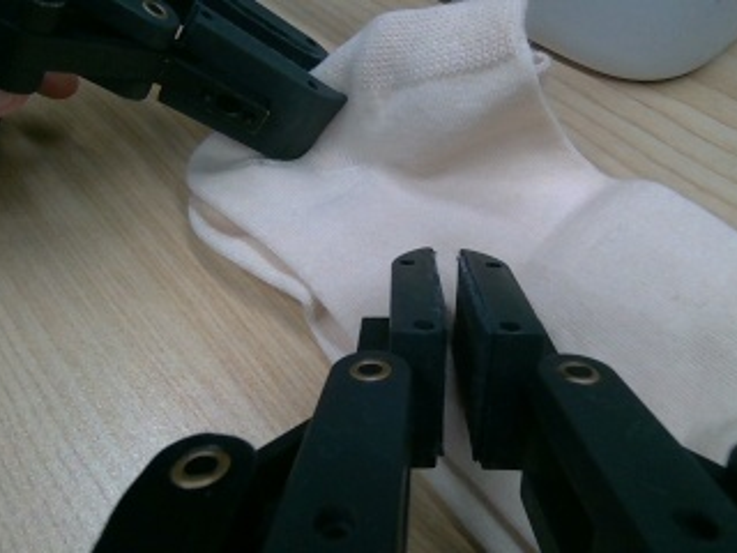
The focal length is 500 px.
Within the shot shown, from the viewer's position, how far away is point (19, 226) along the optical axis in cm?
14.3

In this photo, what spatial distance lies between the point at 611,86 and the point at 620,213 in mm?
68

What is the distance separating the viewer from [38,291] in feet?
0.43

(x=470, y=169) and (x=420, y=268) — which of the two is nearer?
(x=420, y=268)

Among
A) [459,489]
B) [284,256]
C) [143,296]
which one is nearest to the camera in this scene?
[459,489]

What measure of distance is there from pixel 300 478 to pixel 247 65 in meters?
0.10

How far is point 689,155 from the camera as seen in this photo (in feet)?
0.43

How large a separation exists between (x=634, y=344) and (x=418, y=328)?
0.142ft

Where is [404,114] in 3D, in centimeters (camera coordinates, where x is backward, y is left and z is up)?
(-10.7, -0.8, 3.5)

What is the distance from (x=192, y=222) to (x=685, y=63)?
14.5 cm

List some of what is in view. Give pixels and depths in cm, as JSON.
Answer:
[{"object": "sock", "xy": [470, 139], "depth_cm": 10.4}]

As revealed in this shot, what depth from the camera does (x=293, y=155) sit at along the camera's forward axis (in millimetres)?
126

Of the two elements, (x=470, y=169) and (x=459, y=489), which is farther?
(x=470, y=169)

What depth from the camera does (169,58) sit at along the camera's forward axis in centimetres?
11.3

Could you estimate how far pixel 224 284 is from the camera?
12.5 cm

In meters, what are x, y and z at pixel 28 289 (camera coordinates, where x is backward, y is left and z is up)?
(-0.132, 0.085, -0.003)

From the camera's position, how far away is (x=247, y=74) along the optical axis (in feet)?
0.39

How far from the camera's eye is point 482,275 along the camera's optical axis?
0.284ft
